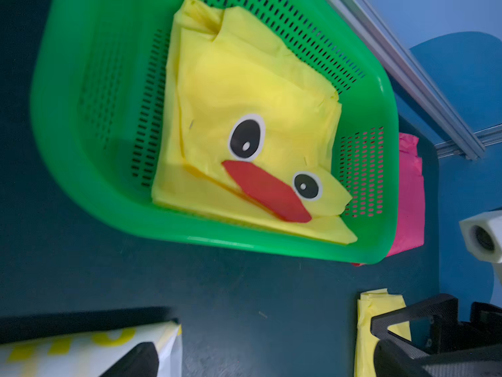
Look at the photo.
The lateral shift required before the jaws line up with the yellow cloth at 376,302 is 20.7 cm to the right.
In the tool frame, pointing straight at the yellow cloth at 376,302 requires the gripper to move down.
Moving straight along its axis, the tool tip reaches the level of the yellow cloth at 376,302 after 24.2 cm.
